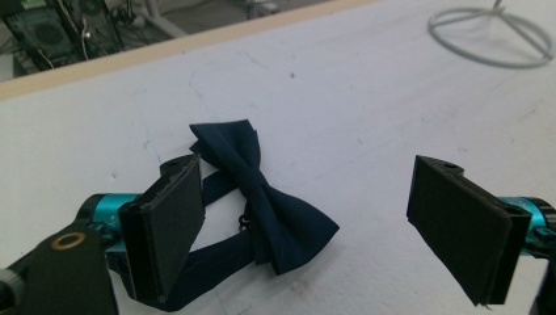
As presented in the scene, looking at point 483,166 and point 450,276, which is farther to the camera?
point 483,166

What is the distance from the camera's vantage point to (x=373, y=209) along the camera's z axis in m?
0.190

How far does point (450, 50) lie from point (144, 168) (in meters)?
0.341

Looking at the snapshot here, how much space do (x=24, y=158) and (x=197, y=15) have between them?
181.1cm

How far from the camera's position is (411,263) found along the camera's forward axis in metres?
0.168

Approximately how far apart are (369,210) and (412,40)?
0.247 m

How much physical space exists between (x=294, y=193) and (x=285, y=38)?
0.692 feet

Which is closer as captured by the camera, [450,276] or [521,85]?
[450,276]

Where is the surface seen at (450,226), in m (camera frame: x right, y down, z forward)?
(0.050, 0.020, 0.081)

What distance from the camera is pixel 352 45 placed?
1.062 feet

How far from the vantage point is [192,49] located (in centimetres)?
34.5

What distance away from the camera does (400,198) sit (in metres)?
0.196

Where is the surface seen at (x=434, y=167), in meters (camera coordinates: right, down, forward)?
(0.050, 0.003, 0.090)

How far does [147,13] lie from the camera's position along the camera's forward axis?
1586mm

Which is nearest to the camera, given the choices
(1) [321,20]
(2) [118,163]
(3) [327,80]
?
(2) [118,163]

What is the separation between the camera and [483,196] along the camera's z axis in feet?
0.235

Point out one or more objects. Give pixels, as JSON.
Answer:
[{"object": "dark navy bow tie", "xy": [262, 197]}]

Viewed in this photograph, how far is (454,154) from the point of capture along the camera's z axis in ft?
0.730
